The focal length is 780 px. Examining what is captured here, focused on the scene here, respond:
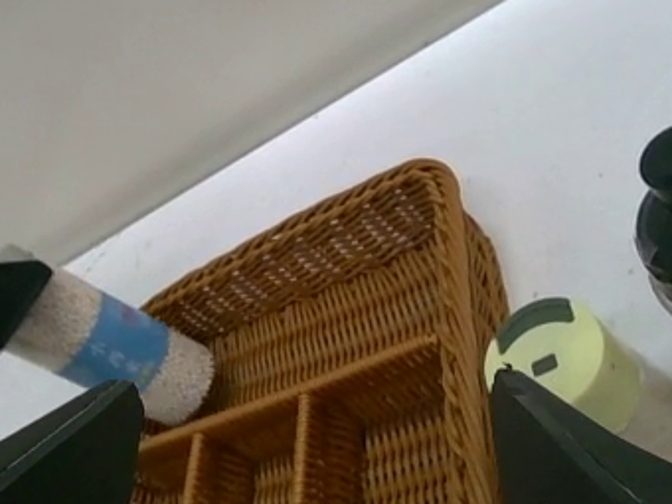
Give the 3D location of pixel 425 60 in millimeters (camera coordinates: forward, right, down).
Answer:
(615, 70, -149)

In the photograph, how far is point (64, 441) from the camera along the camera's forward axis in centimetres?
10.8

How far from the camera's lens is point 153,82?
703mm

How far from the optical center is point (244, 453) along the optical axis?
0.473 meters

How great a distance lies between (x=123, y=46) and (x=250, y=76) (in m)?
0.110

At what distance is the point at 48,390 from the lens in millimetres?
737

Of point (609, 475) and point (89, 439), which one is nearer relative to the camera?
point (609, 475)

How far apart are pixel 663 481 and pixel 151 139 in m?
0.718

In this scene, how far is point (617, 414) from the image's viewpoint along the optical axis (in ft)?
0.879

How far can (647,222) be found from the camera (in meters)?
0.268

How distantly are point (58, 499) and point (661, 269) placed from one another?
0.718 ft

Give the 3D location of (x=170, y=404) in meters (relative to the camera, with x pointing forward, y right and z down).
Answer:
(0.481, -0.103, 0.095)

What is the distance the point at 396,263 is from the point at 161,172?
382 mm

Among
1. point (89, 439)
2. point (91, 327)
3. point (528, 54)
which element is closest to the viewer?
point (89, 439)

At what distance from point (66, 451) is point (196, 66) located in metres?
0.615

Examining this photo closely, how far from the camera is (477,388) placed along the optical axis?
1.124ft

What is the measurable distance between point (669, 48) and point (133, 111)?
47.1 cm

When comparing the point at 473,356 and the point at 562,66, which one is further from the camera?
the point at 562,66

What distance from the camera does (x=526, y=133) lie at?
498 mm

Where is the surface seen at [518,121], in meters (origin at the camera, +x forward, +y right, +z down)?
(0.509, 0.119, -0.084)

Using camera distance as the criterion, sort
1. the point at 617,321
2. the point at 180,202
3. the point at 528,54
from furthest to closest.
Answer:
the point at 180,202 > the point at 528,54 > the point at 617,321

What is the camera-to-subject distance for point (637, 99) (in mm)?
453

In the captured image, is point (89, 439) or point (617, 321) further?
point (617, 321)
